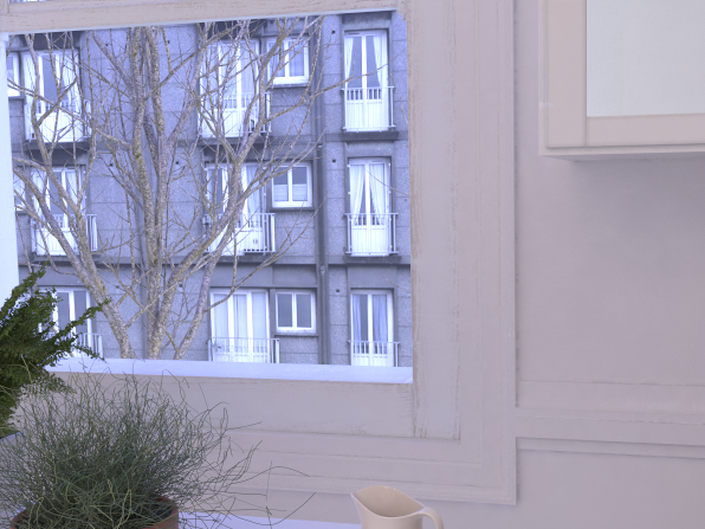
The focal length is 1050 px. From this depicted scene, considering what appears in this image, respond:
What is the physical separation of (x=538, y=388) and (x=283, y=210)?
12.6 feet

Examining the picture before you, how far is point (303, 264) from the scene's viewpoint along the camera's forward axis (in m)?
5.67

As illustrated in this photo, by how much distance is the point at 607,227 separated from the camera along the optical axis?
189 centimetres

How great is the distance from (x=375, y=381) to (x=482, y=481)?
0.29m

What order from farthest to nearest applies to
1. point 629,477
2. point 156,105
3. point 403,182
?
1. point 403,182
2. point 156,105
3. point 629,477

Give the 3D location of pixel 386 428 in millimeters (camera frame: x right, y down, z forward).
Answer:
(68, 330, 2094)

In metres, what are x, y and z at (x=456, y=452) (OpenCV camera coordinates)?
(0.20, 0.36, 2.01)

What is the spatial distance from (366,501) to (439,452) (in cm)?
57

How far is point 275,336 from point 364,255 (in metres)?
0.69

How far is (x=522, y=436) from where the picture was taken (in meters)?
1.95

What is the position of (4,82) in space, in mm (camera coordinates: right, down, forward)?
(-809, -423, 2505)

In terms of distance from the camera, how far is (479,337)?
1.98m

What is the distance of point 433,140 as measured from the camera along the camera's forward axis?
2.02 meters

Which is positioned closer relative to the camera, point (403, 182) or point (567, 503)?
point (567, 503)

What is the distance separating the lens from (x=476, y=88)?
1.95 meters

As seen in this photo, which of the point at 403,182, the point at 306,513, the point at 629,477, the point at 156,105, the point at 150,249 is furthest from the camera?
the point at 403,182

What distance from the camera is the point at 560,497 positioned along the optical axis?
196cm

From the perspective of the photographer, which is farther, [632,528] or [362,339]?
[362,339]

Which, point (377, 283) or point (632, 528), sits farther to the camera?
point (377, 283)

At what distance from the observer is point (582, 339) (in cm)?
192

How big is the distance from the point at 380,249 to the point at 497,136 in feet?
11.8

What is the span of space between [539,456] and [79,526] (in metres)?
0.89

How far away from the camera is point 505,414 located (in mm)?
1968
